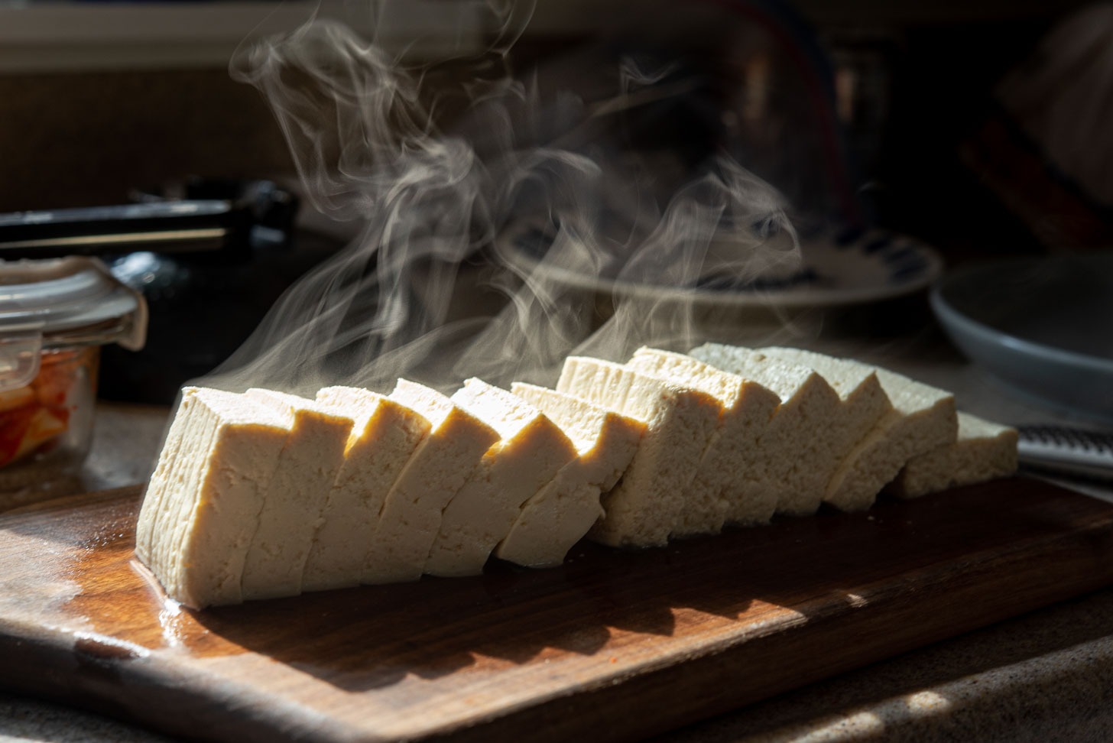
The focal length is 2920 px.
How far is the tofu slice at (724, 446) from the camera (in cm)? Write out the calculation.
Edge pixels: (684, 354), (684, 536)
Real size ≈ 7.7 cm
Size in the image = 536 - 354 = 182 px
Depth = focal length * real size / size in the image = 2920 * 7.7 / 182 = 123.5 cm
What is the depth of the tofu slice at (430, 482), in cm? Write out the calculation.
Edge pixels: (462, 409), (365, 583)
Real size ≈ 8.0 cm
Size in the image = sqrt((462 - 365)^2 + (583 - 409)^2) = 199 px
Depth = focal length * real size / size in the image = 2920 * 8.0 / 199 = 117.4 cm
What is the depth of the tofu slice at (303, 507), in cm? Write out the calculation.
Edge pixels: (293, 395), (289, 596)
Real size ≈ 8.0 cm
Size in the image = sqrt((293 - 289)^2 + (596 - 395)^2) = 201 px
Depth = focal length * real size / size in the image = 2920 * 8.0 / 201 = 116.2 cm
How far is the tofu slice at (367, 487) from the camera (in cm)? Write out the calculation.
Edge pixels: (366, 389), (352, 586)
Real size ≈ 8.0 cm
Size in the image = sqrt((366 - 352)^2 + (586 - 389)^2) = 197 px
Depth = focal length * real size / size in the image = 2920 * 8.0 / 197 = 118.6 cm
